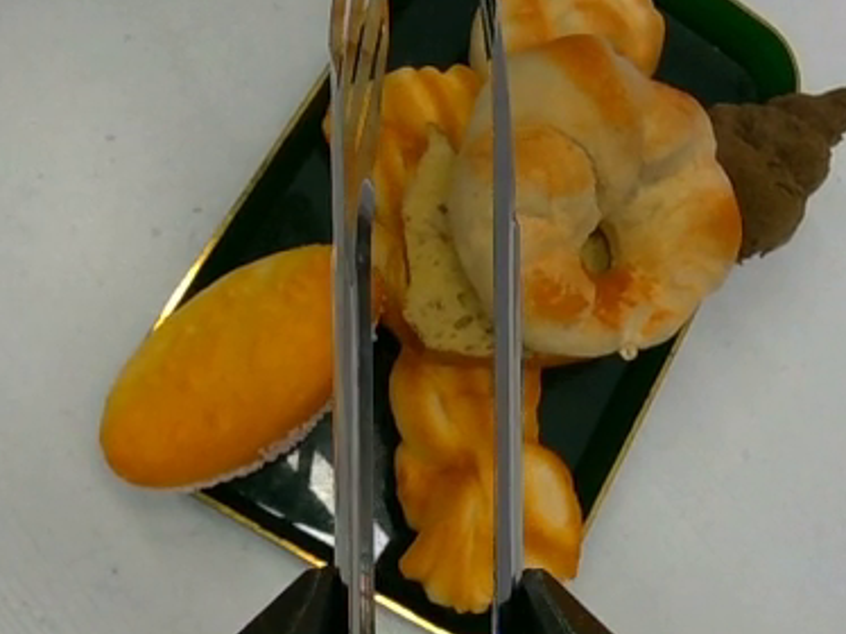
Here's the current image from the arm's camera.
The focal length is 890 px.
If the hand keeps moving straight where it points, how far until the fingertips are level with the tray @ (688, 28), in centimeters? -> 33.7
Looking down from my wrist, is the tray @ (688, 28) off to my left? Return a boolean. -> false
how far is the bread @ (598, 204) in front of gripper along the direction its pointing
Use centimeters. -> 16.9
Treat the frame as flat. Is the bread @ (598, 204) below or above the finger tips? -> above
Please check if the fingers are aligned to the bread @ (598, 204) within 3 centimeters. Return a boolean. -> false
